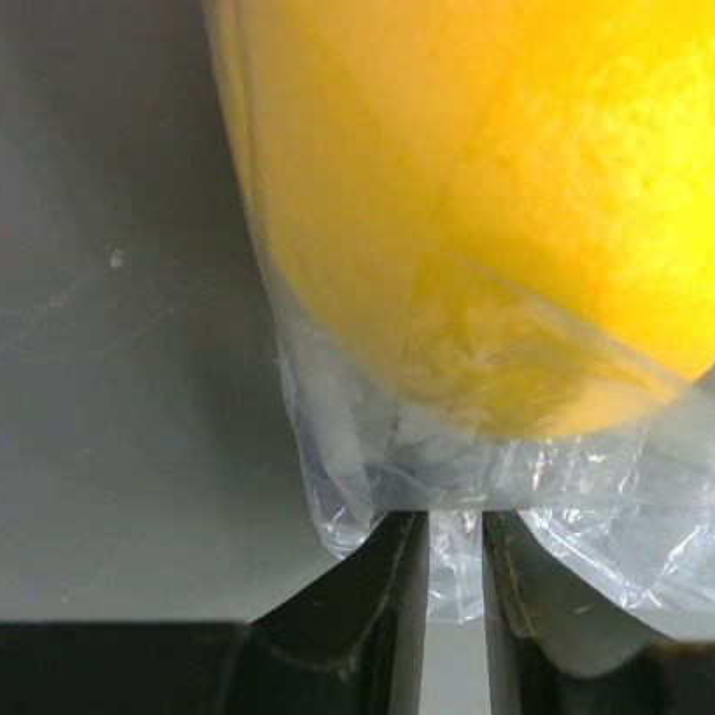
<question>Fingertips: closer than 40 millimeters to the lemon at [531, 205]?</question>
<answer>no</answer>
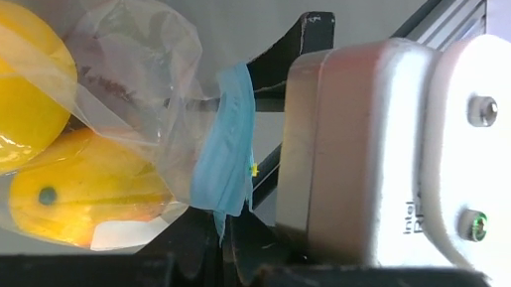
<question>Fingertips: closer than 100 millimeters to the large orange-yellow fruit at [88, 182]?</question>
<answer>yes</answer>
